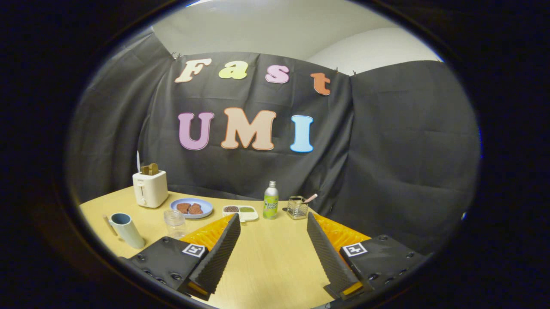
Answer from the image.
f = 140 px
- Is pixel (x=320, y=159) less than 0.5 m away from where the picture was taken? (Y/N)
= N
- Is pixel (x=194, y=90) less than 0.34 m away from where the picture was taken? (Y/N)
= N
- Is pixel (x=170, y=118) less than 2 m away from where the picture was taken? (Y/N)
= Y
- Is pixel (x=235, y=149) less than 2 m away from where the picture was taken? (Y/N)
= Y
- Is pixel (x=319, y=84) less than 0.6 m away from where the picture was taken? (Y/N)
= N
